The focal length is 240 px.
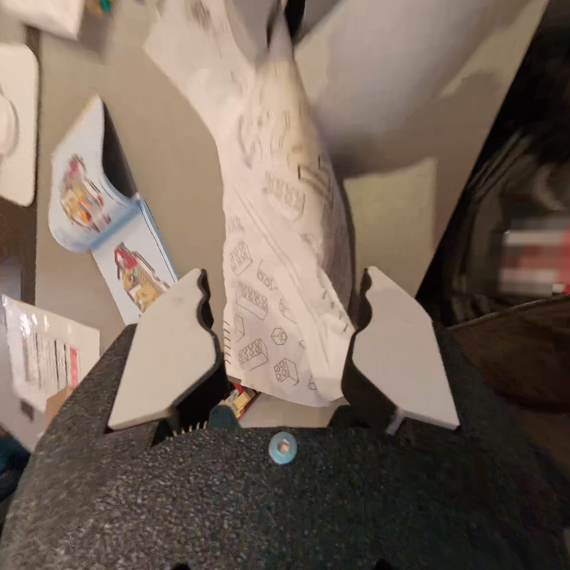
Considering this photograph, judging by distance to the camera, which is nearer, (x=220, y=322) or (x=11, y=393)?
(x=220, y=322)

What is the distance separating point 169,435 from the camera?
0.06 m

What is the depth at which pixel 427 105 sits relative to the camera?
0.19 m

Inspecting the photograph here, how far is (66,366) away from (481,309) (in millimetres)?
648

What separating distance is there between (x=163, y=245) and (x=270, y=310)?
0.23 meters

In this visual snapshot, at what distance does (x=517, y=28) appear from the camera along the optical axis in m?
0.16

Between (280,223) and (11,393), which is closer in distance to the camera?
(280,223)

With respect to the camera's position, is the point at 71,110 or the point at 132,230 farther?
the point at 71,110

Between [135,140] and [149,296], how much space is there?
198mm

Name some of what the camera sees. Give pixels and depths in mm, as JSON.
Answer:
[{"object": "bag", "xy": [267, 237], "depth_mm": 132}, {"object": "grey table", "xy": [172, 148], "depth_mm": 281}]

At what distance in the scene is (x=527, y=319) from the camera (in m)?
0.22

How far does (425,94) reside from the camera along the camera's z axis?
0.19 m

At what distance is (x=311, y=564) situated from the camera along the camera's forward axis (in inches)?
1.44

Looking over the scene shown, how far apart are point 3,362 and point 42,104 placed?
52.4cm

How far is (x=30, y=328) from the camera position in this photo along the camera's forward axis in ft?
1.49

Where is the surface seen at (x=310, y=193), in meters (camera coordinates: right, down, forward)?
(0.013, -0.046, 0.120)

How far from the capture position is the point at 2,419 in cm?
55.8

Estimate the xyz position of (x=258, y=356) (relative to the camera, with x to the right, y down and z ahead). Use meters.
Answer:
(-0.018, 0.047, 0.157)
